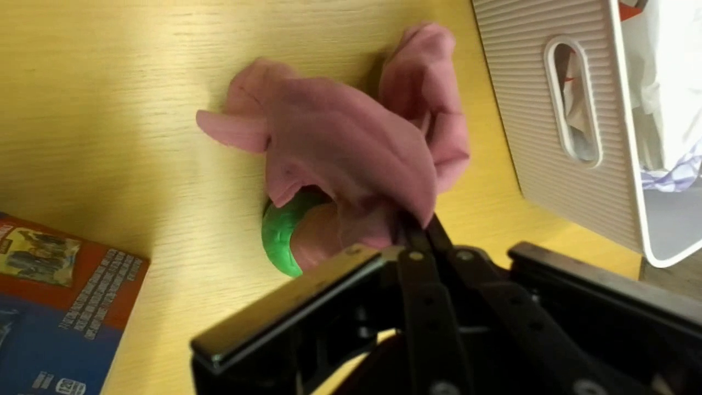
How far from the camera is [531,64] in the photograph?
355 millimetres

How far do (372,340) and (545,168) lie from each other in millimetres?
349

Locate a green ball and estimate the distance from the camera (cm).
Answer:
[277, 236], 34.6 cm

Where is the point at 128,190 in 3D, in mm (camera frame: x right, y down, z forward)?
(-192, -7, 349)

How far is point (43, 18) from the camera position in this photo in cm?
30.1

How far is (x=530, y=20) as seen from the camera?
33.1 centimetres

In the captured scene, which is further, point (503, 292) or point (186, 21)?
point (186, 21)

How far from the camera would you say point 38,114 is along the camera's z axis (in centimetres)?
31.6

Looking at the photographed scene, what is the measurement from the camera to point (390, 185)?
166 millimetres

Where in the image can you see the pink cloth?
[351,126]

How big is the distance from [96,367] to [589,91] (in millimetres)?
377

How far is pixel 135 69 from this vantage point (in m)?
0.326

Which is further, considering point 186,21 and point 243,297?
point 243,297

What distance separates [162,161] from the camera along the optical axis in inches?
13.79

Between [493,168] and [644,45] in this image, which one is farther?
[493,168]

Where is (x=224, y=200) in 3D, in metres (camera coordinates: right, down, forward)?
(-0.117, 0.002, 0.374)

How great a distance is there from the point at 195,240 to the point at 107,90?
0.478ft

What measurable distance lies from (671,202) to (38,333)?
0.512 m

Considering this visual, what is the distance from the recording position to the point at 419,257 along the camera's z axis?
12.7cm
